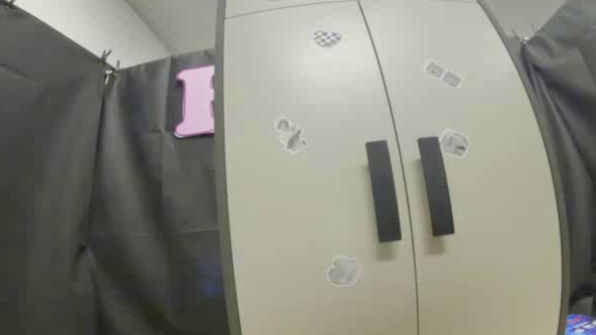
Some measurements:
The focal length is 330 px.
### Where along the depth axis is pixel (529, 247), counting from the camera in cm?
36.8 cm.

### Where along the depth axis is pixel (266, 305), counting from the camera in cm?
40.7 cm.

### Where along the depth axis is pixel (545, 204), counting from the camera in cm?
37.8 cm.

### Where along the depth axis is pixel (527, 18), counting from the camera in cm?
155.7 cm.

